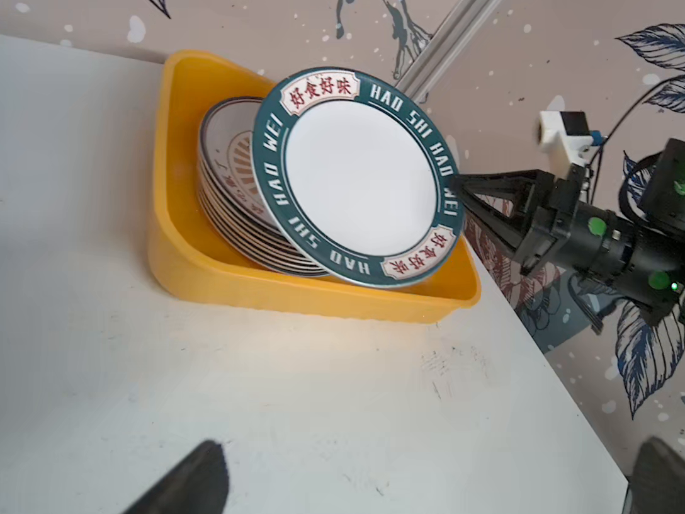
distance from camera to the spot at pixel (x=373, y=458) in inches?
15.1 in

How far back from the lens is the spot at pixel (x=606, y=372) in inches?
24.4 in

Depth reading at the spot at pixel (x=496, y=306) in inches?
24.6 in

